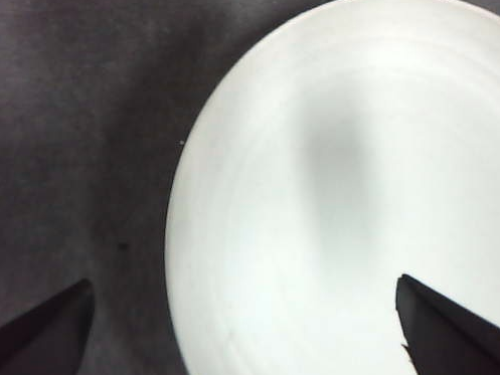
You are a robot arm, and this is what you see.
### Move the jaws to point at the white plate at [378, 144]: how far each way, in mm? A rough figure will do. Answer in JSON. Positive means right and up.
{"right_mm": 58, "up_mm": 14}

